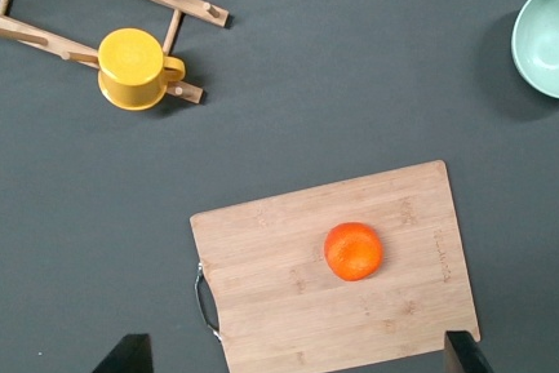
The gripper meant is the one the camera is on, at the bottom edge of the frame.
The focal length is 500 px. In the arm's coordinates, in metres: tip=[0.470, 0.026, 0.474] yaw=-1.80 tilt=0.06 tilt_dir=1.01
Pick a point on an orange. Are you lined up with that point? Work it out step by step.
Orange: pixel (353, 251)
Where the gripper would land: (345, 199)
Gap right in the image: about 0.011 m
Gap up in the image: about -0.054 m
Image right, in the arm's axes = (cos(yaw), sin(yaw)) = (cos(-1.80), sin(-1.80)) = (-0.227, -0.974)
Image up, in the arm's axes = (-sin(yaw), cos(yaw)) = (0.974, -0.227)
Move = gap right * image right + gap up * image up = 0.011 * (-0.227, -0.974) + (-0.054) * (0.974, -0.227) = (-0.055, 0.002) m
Target = tip + move = (0.470, 0.026) + (-0.055, 0.002) = (0.415, 0.028) m
Length of the move = sqrt((-0.055)^2 + 0.002^2) = 0.055 m
Lined up (within 0.02 m)? 0.055 >= 0.02, so no
